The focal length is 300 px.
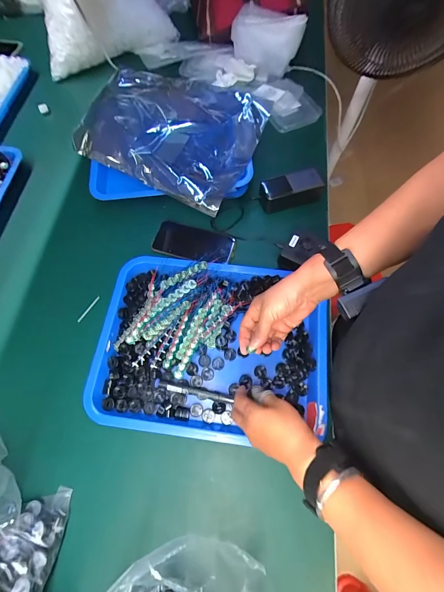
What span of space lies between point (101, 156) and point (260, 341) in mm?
478

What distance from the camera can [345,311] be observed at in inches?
15.06

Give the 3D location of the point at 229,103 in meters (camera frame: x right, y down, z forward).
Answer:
(0.015, -0.384, 0.591)

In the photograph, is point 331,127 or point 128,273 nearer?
point 128,273

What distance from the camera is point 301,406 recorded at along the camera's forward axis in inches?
18.93

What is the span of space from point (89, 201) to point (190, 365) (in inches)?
14.82

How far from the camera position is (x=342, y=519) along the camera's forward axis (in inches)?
11.09

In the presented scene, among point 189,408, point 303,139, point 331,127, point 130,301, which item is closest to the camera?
point 189,408

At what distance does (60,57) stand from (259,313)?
0.830 meters

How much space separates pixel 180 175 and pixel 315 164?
0.524 meters

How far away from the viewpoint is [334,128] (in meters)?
0.914

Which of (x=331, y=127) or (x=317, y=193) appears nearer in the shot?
(x=317, y=193)

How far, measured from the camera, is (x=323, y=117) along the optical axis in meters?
0.764

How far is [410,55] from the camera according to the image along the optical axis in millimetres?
667

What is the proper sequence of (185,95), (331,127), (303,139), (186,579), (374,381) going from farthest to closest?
(331,127) > (303,139) > (185,95) > (186,579) > (374,381)

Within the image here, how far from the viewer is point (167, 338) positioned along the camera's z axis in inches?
19.93

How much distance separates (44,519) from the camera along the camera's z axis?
0.418 meters

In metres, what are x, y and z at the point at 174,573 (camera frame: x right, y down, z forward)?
(-0.055, 0.322, 0.343)

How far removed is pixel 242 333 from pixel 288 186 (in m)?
0.340

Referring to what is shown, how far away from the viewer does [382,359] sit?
267 millimetres

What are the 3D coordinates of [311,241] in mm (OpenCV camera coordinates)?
(171, -104, 563)

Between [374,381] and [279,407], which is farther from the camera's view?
[279,407]

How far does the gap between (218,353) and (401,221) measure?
33.4 centimetres
